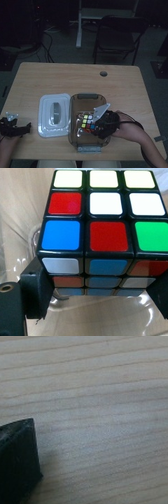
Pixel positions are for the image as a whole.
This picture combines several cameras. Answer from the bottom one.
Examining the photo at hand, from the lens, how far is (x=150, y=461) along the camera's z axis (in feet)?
0.310

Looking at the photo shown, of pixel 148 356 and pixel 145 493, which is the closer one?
pixel 145 493

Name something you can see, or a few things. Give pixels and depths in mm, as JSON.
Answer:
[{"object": "table", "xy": [120, 371], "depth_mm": 115}]

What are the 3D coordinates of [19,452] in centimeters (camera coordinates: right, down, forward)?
(-1.9, 1.0, 8.0)

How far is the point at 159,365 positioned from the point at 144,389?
1.6 centimetres

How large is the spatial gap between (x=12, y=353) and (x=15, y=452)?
0.069 meters

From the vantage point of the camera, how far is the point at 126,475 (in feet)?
0.309

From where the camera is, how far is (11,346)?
0.133 meters

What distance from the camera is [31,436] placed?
0.284ft

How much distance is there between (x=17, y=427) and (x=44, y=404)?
33mm

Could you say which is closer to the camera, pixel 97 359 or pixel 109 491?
pixel 109 491

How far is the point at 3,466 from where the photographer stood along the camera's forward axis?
74 mm

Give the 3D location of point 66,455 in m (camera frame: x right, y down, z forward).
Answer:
(-0.007, 0.015, 0.102)

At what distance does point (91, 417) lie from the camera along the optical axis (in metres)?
0.108

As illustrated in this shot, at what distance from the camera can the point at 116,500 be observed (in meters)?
0.091

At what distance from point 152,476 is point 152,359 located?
0.188 feet

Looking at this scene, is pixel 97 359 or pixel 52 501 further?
pixel 97 359

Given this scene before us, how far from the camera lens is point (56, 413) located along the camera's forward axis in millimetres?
112
